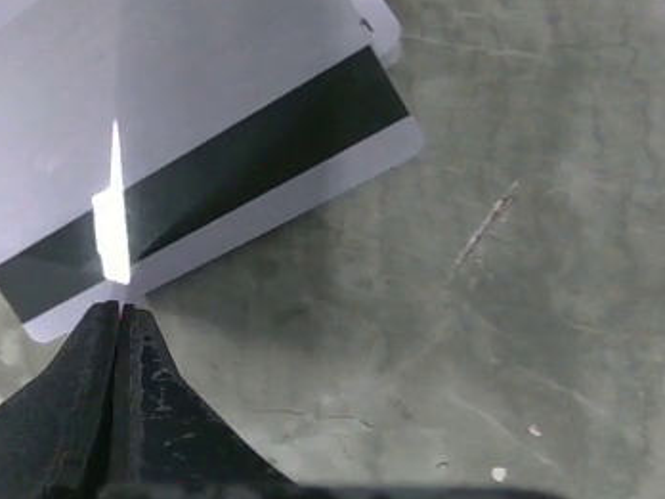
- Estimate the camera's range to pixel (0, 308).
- 163 mm
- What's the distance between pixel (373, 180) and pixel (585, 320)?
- 41 mm
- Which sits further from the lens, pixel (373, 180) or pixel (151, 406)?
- Pixel (373, 180)
